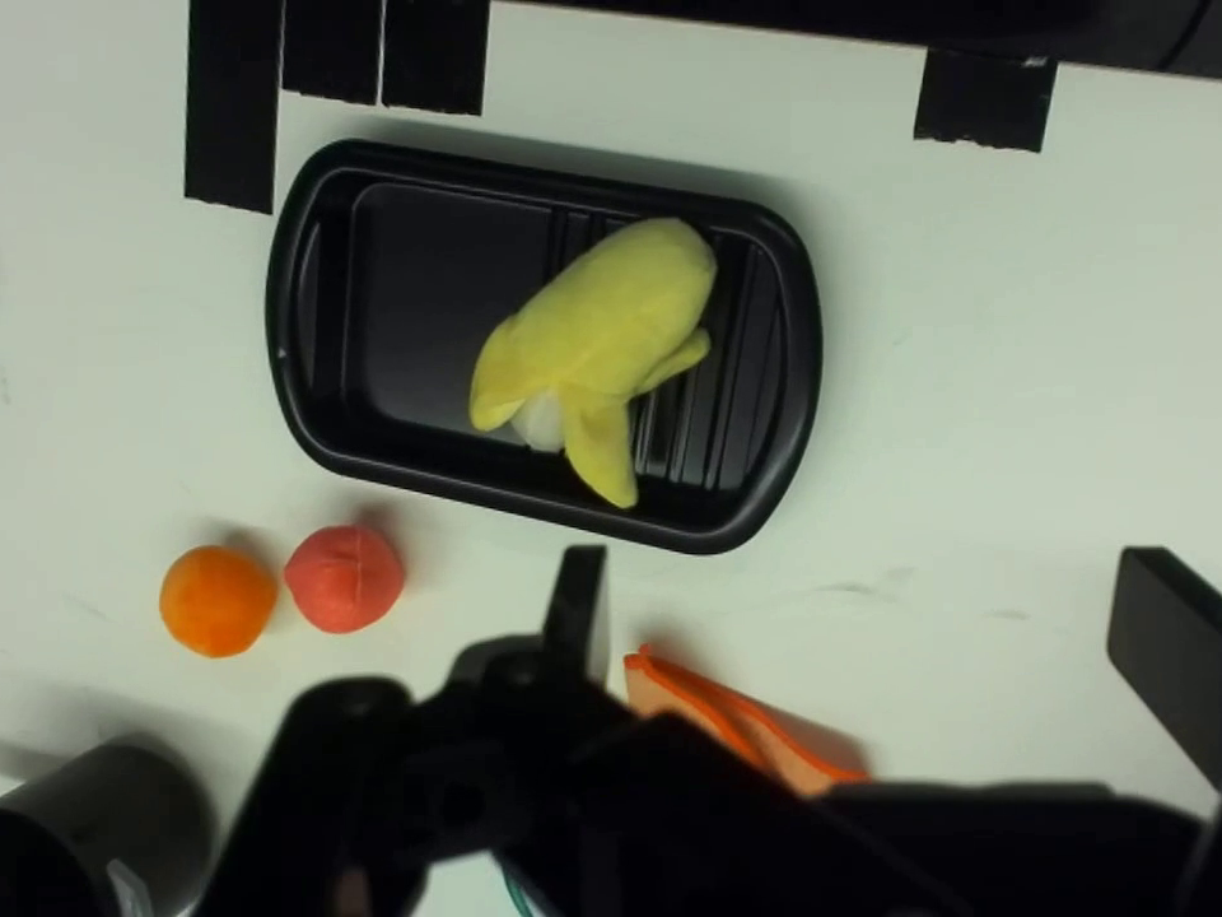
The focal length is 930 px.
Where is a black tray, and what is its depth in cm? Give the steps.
Position in the image: (439, 293)
Endpoints: (265, 304), (818, 394)
Span in pixels = √((818 - 265)² + (394 - 304)²) = 560 px
Actual span ≈ 25.6 cm
Depth = focal length · actual span / span in pixels = 930 · 25.6 / 560 = 42.5 cm
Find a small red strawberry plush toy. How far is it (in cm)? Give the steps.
Position in the image: (344, 578)
Endpoints: (294, 603), (397, 551)
Span in pixels = √((397 - 294)² + (603 - 551)²) = 115 px
Actual span ≈ 5.3 cm
Depth = focal length · actual span / span in pixels = 930 · 5.3 / 115 = 42.9 cm
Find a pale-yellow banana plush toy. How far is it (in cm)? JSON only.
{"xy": [611, 320], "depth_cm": 35.9}
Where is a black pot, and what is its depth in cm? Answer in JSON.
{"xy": [140, 817], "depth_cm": 50.6}
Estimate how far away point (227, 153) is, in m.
0.449
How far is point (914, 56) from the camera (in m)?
0.371
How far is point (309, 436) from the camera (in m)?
0.444
